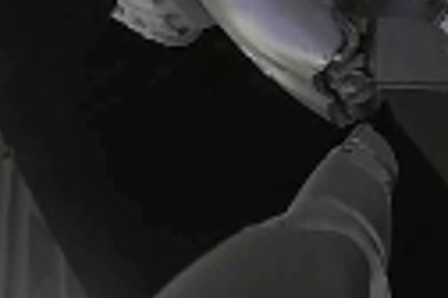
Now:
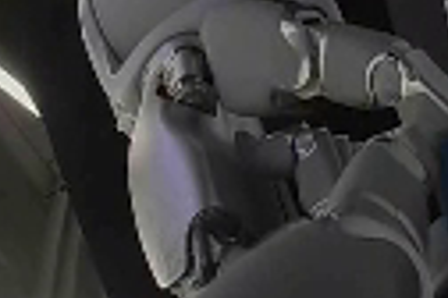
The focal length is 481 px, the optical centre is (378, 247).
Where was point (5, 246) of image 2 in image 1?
out of view
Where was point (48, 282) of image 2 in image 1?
[1, 257]
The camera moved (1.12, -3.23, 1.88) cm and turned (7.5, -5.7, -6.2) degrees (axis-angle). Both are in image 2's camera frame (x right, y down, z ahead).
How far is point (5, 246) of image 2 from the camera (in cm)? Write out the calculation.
Same point in image 1: out of view, so can't triangulate
Depth ≈ 258.2 cm
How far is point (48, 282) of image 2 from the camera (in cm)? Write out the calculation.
Same point in image 1: (1, 257)
Lens distortion: too large to triangulate
Depth ≈ 238.9 cm
